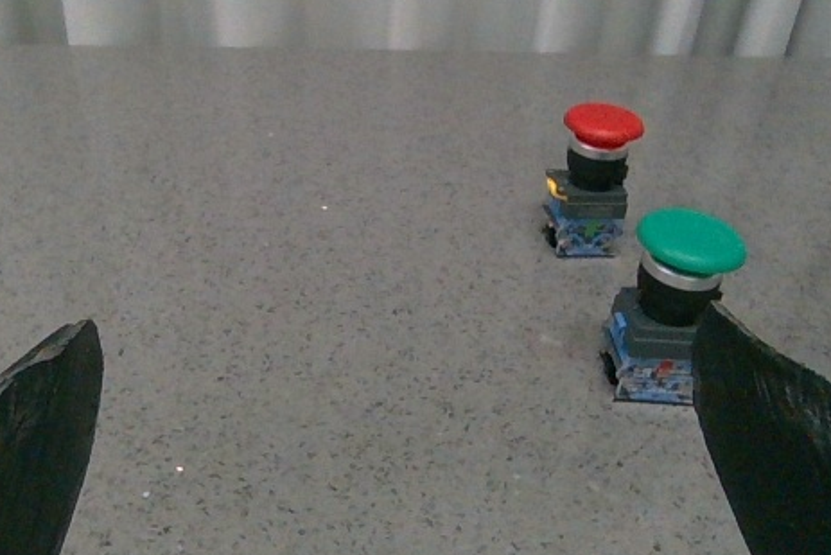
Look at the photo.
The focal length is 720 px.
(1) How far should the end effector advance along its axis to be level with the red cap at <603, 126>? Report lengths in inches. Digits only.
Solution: 9.6
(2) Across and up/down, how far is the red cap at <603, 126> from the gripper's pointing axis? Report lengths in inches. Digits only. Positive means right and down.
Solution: (5.2, 3.2)
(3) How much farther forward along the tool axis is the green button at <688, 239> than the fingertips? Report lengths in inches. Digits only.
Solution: 5.7
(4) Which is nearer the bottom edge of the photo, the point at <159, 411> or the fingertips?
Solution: the point at <159, 411>
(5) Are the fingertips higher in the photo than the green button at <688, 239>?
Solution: no
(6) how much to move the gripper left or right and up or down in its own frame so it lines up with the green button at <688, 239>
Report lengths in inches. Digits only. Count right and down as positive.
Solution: (5.1, 3.2)
